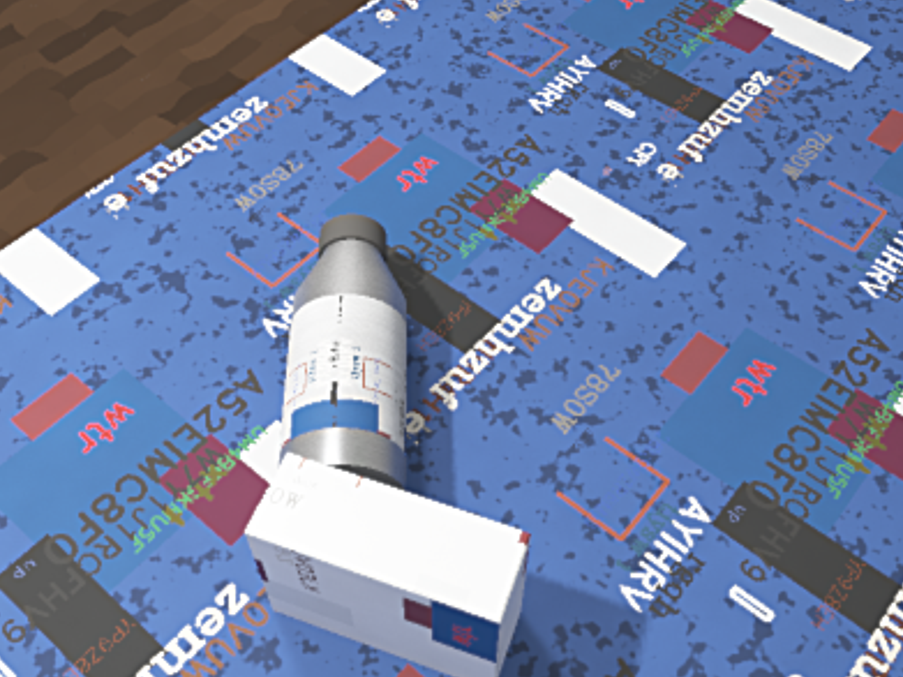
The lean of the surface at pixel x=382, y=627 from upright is 0°.
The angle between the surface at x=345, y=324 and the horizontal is 2°.
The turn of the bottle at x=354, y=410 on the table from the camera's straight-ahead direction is 1°.
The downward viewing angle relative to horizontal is 54°.
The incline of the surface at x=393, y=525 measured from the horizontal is 0°.
